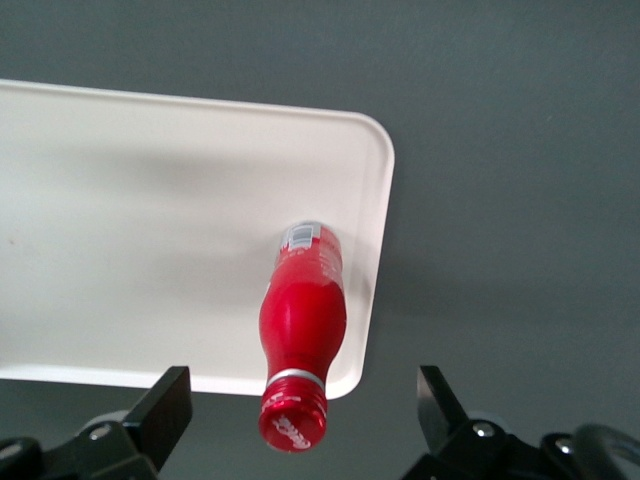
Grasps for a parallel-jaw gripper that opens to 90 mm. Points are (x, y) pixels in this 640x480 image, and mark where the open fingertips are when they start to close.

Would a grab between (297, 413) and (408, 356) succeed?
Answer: No

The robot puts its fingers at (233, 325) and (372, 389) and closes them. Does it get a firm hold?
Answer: Yes

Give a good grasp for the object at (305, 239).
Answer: [[241, 357], [351, 361]]

